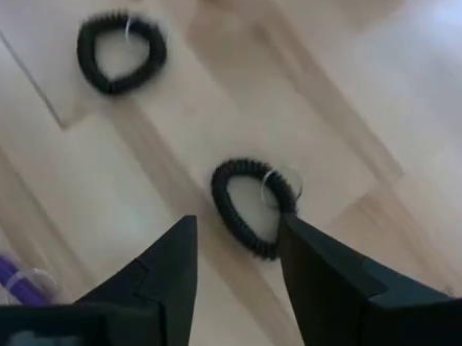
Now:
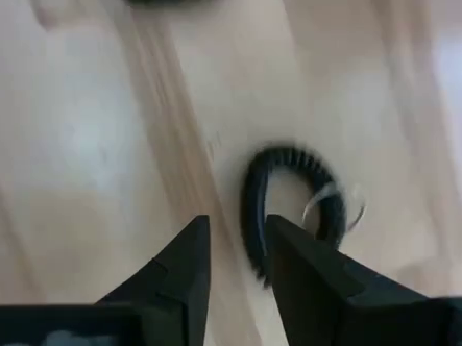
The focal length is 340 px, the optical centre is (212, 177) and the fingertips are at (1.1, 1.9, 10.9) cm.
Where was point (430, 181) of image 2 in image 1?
[346, 137]
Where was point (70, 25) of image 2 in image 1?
[77, 123]
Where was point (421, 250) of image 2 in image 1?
[363, 184]
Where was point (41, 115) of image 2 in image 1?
[75, 180]
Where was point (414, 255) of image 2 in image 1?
[361, 190]
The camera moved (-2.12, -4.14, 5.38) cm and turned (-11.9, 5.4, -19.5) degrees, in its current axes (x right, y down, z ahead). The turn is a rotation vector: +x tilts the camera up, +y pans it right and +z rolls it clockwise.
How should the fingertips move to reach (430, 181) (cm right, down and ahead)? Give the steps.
Match in image 1: (346, 137)
Lens distortion: small
Without the rotation = (346, 137) rotated by (11.9, -5.4, 19.5) degrees = (332, 109)
Disparity in x = 332 − 430 = -98 px
Pixels from centre = 332 − 212 = 120 px
Depth = (focal length × move right − pixels from centre × move ahead) ÷ disparity = (340 × (-2.12) − 120 × 5.38) ÷ (-98) = (-720.8 − 645.6) ÷ (-98) = -1366.4 ÷ (-98) = 13.9 cm
Right of the camera = (x − centre x) × depth ÷ focal length = (430 − 212) × 13.9 ÷ 340 = 8.9 cm
Down from the camera = (y − centre y) × depth ÷ focal length = (181 − 177) × 13.9 ÷ 340 = 0.2 cm
From the fingertips = (right, down, depth) − fingertips = (8.9, 0.2, 13.9) − (1.1, 1.9, 10.9) = (7.8, -1.7, 3.0) cm
Between the fingers? no
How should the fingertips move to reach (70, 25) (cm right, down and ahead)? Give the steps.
Match in image 1: (77, 123)
Lens distortion: small
Without the rotation = (77, 123) rotated by (11.9, -5.4, 19.5) degrees = (69, -10)
Disparity in y = -10 − 25 = -35 px
Pixels from centre = -10 − 177 = -187 px
Depth = (focal length × move down − pixels from centre × move ahead) ÷ disparity = (340 × (-4.14) − (-187) × 5.38) ÷ (-35) = (-1407.6 − (-1006.06)) ÷ (-35) = -401.54 ÷ (-35) = 11.5 cm
Right of the camera = (x − centre x) × depth ÷ focal length = (70 − 212) × 11.5 ÷ 340 = -4.8 cm
Down from the camera = (y − centre y) × depth ÷ focal length = (25 − 177) × 11.5 ÷ 340 = -5.1 cm
From the fingertips = (right, down, depth) − fingertips = (-4.8, -5.1, 11.5) − (1.1, 1.9, 10.9) = (-5.9, -7.0, 0.6) cm
Between the fingers? no
